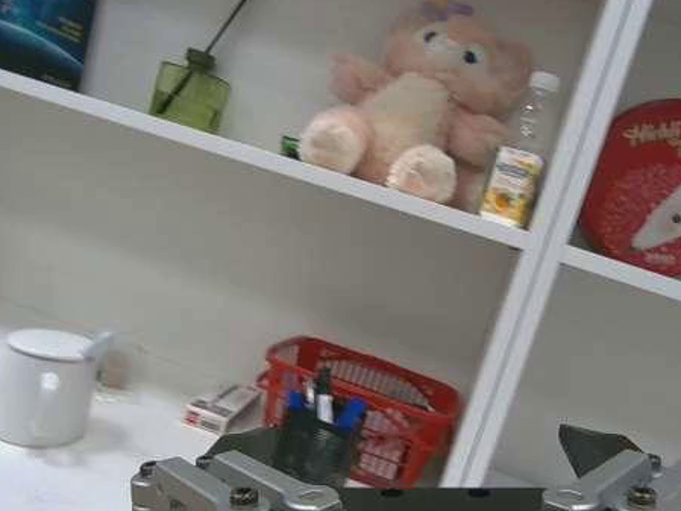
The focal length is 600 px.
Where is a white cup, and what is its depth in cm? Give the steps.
Pixel: (43, 387)
Edges: (28, 446), (60, 332)
Size in pixels = sqrt((60 - 28)^2 + (446 - 332)^2) = 118 px
Real size: about 11.2 cm
Distance = focal length * real size / size in pixels = 600 * 11.2 / 118 = 56.9 cm
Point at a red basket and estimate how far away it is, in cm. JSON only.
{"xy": [401, 413], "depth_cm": 67.6}
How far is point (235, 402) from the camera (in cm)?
76.6
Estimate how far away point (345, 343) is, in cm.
85.5
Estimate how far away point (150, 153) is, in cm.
87.7
